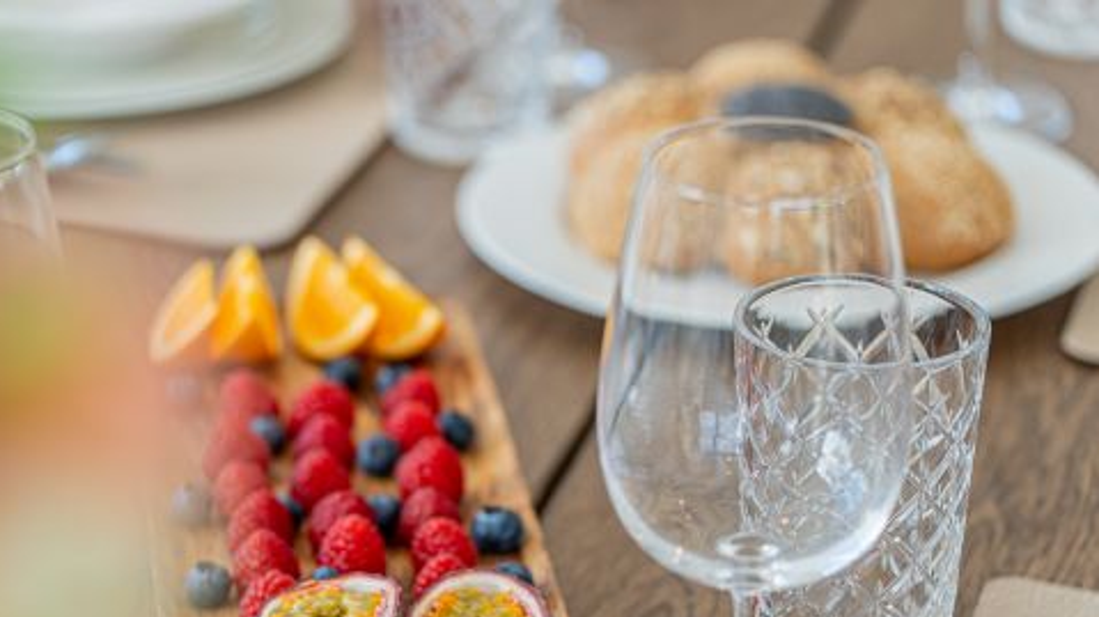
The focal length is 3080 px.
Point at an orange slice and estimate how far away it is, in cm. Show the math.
Position in the image: (393, 303)
Endpoints: (349, 237), (423, 352)
Size in the image = sqrt((423 - 349)^2 + (352 - 237)^2) = 137 px
True size: about 5.2 cm
Depth = focal length * true size / size in the image = 3080 * 5.2 / 137 = 116.9 cm
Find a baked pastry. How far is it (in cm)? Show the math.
Position in the image: (755, 67)
Endpoints: (689, 74), (822, 60)
Size in the image = sqrt((822 - 689)^2 + (74 - 60)^2) = 134 px
True size: about 5.6 cm
Depth = focal length * true size / size in the image = 3080 * 5.6 / 134 = 128.7 cm
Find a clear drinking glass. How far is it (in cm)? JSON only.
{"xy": [755, 443], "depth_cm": 88.9}
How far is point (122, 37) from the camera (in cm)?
140.0
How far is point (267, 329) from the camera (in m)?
1.155
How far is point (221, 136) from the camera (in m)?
1.384
